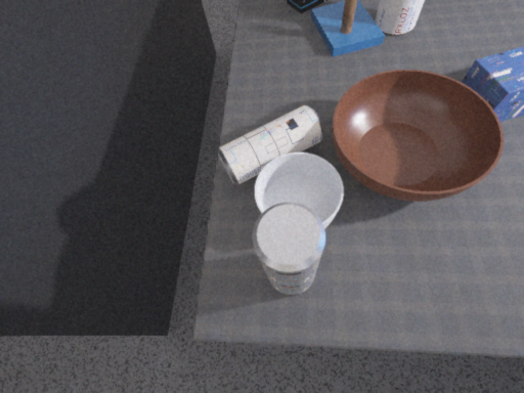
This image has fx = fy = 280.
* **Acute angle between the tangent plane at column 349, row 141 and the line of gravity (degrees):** 55
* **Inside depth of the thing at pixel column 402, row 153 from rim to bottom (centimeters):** 5.5
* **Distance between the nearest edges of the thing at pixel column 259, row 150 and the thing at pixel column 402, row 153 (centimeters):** 1.3
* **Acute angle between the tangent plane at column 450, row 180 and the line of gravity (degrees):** 50
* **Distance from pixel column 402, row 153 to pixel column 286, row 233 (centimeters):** 25.3
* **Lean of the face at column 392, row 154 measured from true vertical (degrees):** 90
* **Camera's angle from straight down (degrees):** 27
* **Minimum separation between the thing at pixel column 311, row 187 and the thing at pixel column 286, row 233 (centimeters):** 0.9
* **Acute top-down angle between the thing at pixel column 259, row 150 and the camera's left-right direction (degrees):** 28
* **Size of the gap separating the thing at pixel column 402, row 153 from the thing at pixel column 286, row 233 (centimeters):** 9.5
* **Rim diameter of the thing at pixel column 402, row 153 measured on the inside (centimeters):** 17.5
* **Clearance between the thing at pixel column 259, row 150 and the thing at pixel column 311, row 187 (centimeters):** 0.5
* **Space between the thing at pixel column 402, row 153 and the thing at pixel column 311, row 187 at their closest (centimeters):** 1.2
